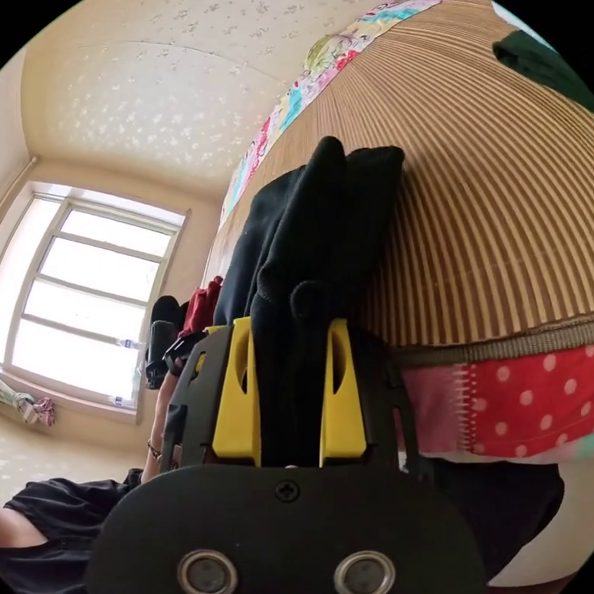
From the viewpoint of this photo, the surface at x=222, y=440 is 5.5 centimetres away.
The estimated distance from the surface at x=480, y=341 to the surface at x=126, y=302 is 210.2 centimetres.
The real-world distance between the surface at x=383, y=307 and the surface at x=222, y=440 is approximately 15.0 centimetres.
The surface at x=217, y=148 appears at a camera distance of 145.6 centimetres.
